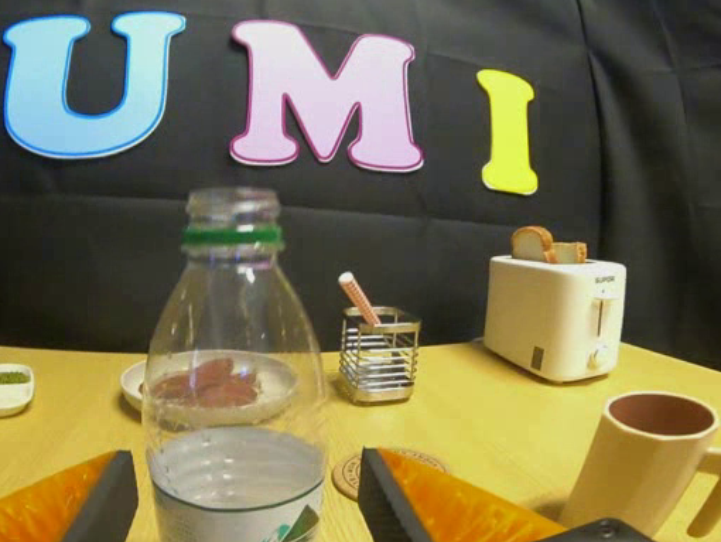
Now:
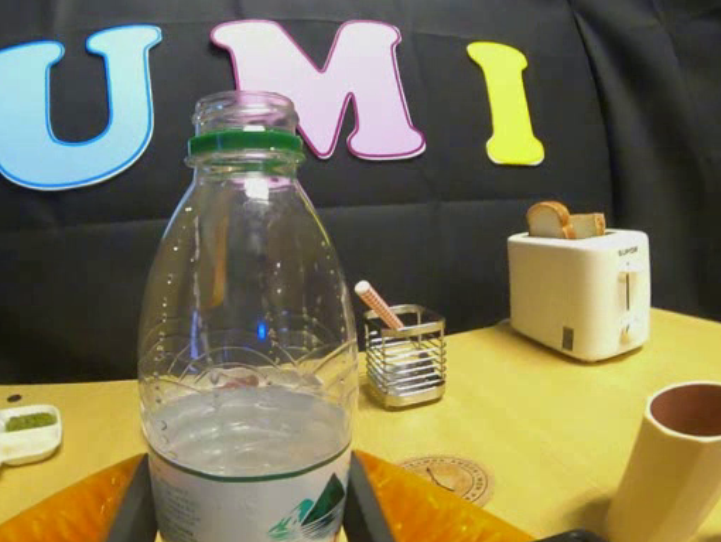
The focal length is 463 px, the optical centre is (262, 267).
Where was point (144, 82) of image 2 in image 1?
[162, 67]
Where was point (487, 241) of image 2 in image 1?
[470, 260]
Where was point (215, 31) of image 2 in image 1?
[237, 28]
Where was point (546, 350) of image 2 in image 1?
[514, 368]
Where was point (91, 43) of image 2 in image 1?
[116, 23]
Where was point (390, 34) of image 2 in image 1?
[405, 52]
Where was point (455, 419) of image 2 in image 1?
[419, 420]
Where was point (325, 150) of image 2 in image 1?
[326, 154]
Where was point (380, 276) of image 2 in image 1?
[365, 276]
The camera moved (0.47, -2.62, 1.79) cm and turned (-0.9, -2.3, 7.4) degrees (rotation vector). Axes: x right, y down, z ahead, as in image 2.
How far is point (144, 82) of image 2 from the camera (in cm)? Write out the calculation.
In image 1: (162, 67)
Lens distortion: too large to triangulate
Depth by eye ≈ 65.8 cm
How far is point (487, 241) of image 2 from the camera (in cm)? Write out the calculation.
In image 1: (470, 260)
Lens distortion: too large to triangulate
Depth by eye ≈ 77.0 cm
